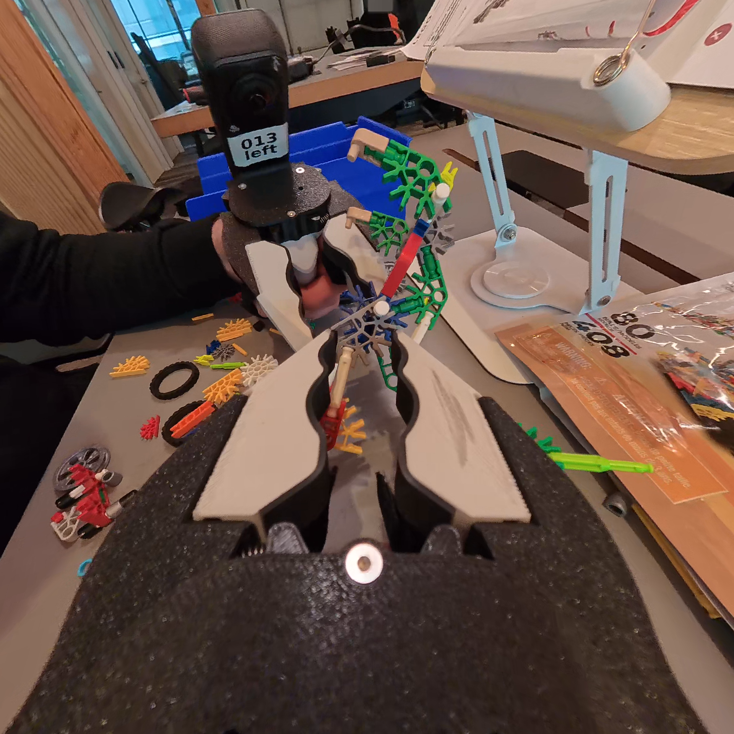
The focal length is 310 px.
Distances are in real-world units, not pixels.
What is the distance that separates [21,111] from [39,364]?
435 mm

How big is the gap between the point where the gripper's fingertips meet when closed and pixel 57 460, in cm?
29.8

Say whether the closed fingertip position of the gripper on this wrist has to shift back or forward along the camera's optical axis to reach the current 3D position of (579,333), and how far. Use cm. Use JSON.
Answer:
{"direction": "forward", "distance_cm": 9.7}

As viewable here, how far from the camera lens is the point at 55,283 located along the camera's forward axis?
0.328 m

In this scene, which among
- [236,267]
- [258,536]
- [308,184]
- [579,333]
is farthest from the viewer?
[579,333]

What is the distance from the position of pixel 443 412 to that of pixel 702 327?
291 mm

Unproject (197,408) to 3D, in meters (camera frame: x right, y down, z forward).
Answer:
(-0.143, 0.035, 0.261)

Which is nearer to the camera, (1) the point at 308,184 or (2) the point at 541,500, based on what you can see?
(2) the point at 541,500

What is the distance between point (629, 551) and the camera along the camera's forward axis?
0.530ft

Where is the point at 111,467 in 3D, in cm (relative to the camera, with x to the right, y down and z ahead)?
(-20.6, 8.1, 24.8)

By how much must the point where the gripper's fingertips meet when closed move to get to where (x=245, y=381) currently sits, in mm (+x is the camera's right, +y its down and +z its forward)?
(-111, 28, 129)

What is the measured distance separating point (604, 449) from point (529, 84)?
20.2 centimetres

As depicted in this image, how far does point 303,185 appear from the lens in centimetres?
22.4

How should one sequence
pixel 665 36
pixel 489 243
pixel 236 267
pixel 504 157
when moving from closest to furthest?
pixel 665 36
pixel 236 267
pixel 489 243
pixel 504 157

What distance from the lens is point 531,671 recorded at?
41mm

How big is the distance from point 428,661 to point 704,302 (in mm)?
366

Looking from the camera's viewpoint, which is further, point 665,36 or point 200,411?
point 200,411

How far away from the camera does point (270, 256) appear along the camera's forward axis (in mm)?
206

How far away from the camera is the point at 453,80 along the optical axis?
22.6 centimetres

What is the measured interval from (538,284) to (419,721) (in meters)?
0.331

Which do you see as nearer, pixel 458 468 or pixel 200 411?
pixel 458 468

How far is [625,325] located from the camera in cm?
25.5

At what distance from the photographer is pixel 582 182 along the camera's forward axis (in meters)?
0.454

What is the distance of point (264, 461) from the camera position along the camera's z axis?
74 millimetres

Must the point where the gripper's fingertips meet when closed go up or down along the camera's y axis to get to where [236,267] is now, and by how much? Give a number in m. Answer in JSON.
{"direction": "up", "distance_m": 0.050}

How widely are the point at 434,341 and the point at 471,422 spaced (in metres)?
0.208

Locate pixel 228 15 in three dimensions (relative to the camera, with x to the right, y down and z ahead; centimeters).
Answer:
(-6.6, -16.8, 14.7)
